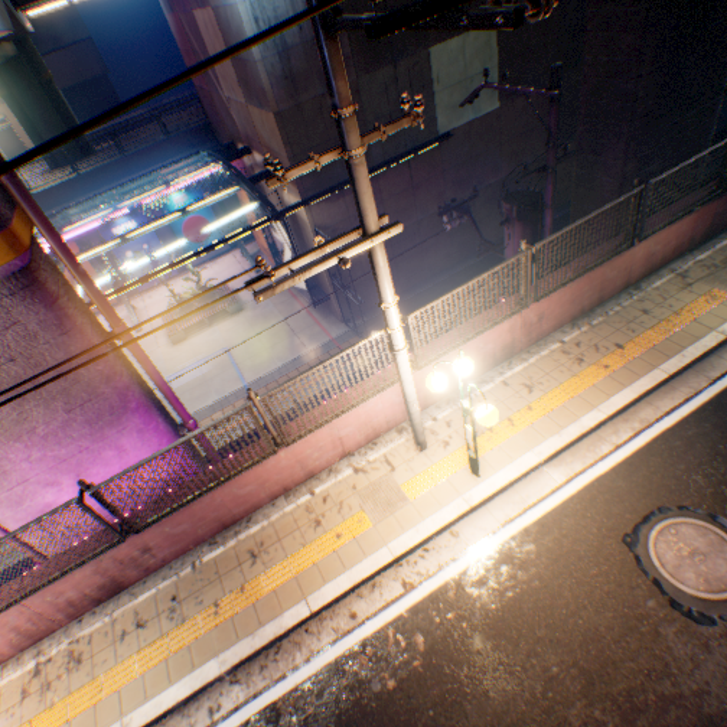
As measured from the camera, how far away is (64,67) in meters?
35.4

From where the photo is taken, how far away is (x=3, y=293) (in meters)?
5.69

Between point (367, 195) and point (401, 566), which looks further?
point (401, 566)

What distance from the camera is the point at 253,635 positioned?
6.39 metres

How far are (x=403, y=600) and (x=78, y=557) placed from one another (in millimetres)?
4634

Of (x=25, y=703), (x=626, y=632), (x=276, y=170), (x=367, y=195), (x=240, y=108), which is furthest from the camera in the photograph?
(x=240, y=108)

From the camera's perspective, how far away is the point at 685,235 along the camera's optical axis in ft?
31.9

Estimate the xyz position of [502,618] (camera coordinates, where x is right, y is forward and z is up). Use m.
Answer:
(1.79, 6.14, -3.30)

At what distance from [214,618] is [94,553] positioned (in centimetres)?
197

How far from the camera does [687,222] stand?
9493mm

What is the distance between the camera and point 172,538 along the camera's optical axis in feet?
23.5

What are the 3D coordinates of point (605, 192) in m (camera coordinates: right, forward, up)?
(5.55, 10.92, 3.95)

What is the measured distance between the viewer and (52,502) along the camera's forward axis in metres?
7.65

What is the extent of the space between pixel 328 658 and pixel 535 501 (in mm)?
3718

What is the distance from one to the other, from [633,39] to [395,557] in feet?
33.2

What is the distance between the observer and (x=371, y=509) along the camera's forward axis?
739 cm

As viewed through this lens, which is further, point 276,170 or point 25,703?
point 25,703

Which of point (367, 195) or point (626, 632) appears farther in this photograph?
point (626, 632)

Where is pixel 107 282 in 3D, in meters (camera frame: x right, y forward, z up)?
(-15.03, 26.22, 4.77)

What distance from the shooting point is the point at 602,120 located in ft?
33.1

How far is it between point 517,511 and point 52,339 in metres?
7.20

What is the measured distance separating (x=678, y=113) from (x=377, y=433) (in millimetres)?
9437

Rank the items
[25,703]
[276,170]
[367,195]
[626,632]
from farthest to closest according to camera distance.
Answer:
[25,703] → [626,632] → [367,195] → [276,170]
